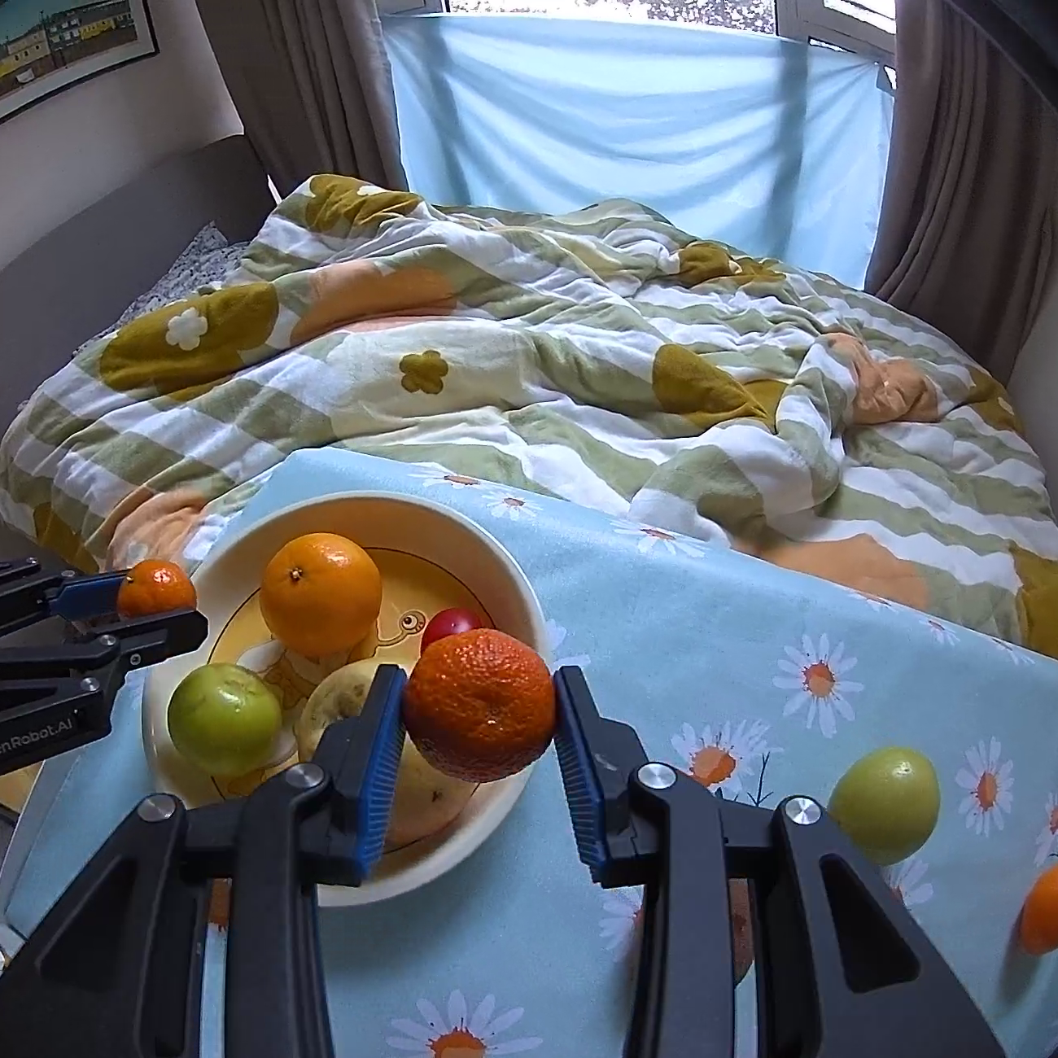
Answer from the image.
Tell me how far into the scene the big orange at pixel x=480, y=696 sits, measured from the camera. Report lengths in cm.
10.4

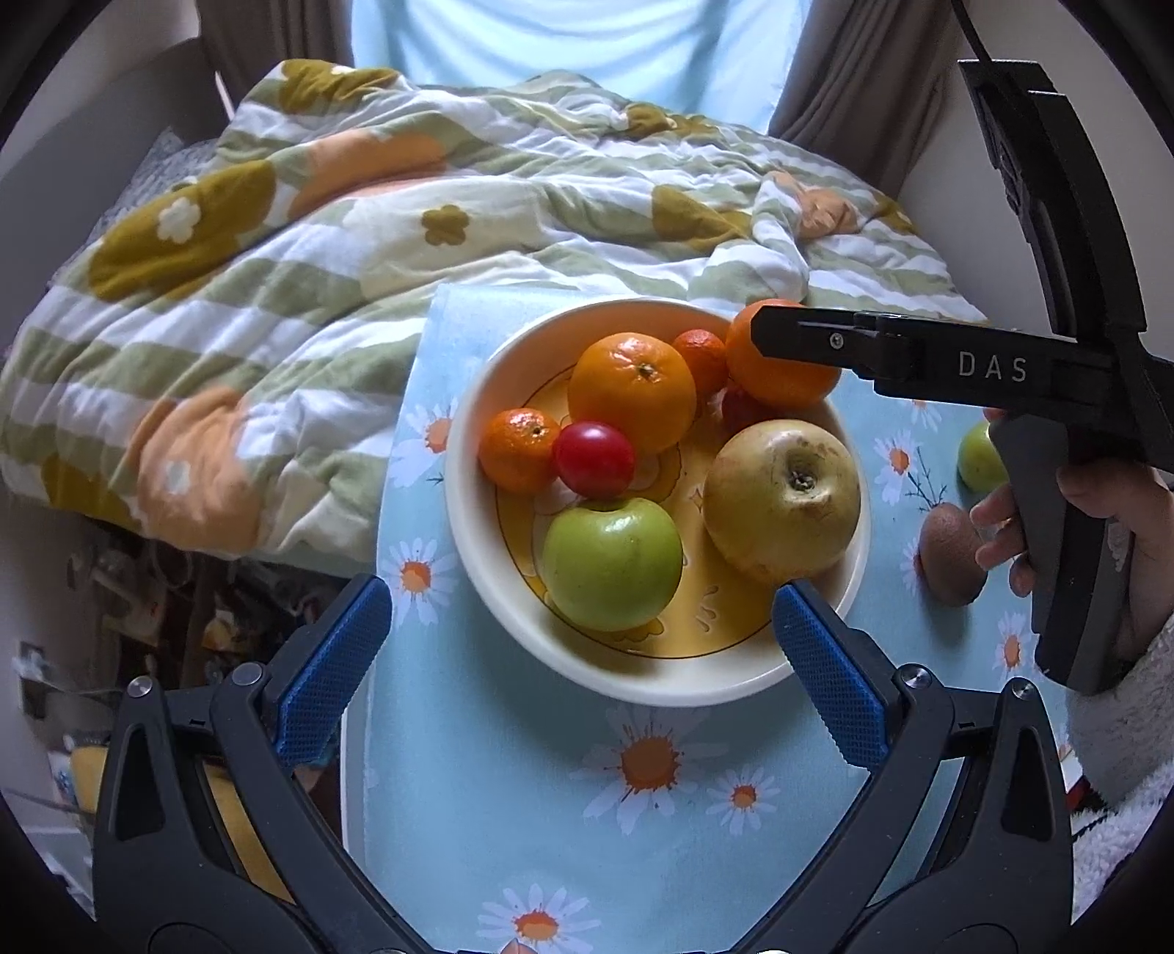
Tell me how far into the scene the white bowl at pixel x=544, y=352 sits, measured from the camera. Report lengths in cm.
22.4

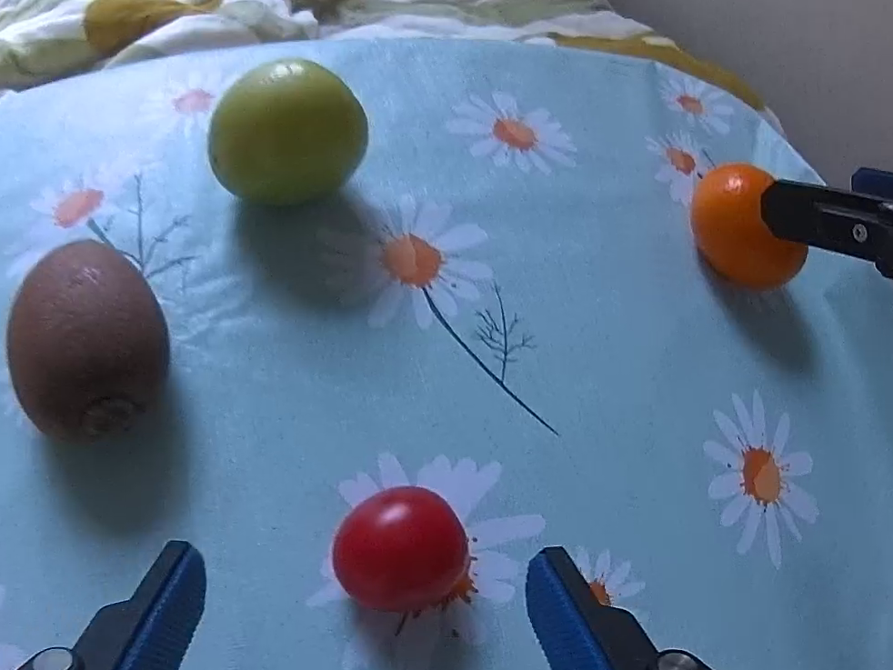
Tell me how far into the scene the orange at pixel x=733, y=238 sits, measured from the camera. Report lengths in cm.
18.8

